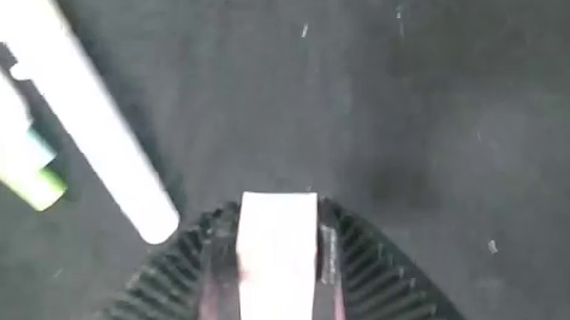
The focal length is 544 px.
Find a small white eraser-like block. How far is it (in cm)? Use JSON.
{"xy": [277, 296], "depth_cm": 12.7}
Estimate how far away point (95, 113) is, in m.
0.163
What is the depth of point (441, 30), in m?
0.141
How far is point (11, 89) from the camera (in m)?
0.162
